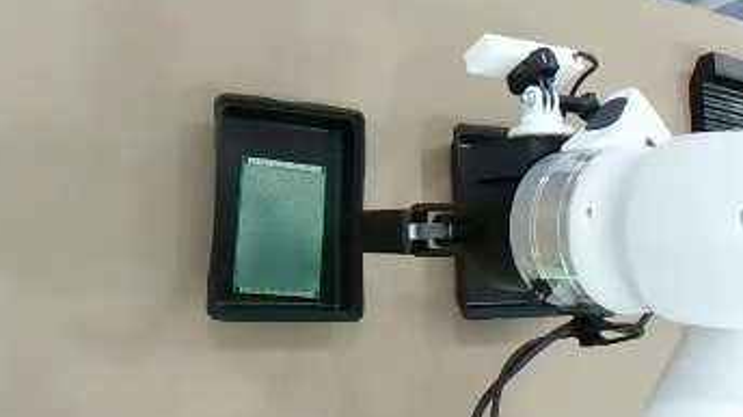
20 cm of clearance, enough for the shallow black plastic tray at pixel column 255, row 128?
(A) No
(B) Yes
B

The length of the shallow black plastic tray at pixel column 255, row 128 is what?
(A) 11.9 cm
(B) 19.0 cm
B

